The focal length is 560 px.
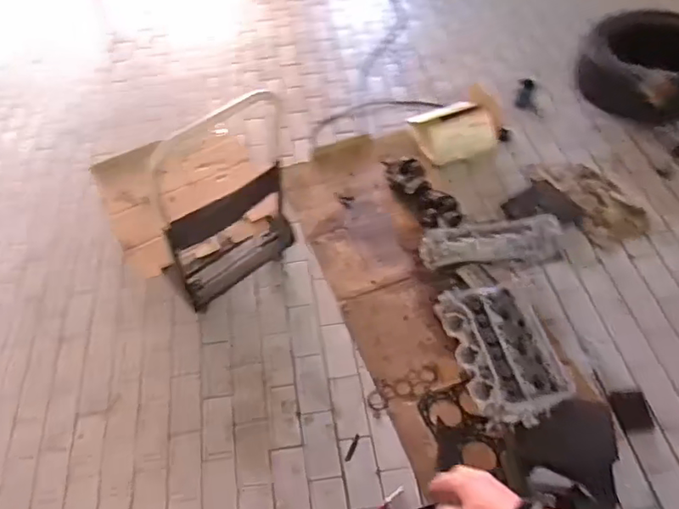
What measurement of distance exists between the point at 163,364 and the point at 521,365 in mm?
1136

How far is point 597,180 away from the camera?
7.701ft

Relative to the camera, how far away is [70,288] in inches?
80.75

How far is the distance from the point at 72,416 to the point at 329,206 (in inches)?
52.55

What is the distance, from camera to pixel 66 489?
1.65 m

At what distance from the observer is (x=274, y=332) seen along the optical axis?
6.311 feet

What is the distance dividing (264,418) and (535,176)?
1.48 meters

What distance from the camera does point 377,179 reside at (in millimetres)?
2417

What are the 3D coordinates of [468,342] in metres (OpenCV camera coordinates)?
(0.359, 0.247, 1.620)

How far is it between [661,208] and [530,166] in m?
0.55

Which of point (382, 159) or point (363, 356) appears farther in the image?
point (382, 159)

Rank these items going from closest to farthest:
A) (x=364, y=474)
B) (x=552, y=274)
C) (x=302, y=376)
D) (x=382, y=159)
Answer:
(x=364, y=474), (x=302, y=376), (x=552, y=274), (x=382, y=159)

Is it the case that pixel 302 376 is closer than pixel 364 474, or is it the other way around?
pixel 364 474

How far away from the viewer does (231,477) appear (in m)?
1.66

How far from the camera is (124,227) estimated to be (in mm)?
2088

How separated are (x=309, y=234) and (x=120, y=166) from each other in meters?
0.78

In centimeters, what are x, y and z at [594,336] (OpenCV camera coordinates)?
(83.8, 27.0, 193.3)

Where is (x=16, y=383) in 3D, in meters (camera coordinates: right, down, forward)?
(-1.109, 0.445, 1.856)

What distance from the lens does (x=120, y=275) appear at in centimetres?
208.2

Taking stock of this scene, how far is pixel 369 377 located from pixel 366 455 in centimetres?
24.4

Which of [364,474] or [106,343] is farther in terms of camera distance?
[106,343]

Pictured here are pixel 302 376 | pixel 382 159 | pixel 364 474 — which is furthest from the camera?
pixel 382 159

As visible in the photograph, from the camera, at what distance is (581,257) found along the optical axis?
7.438 ft
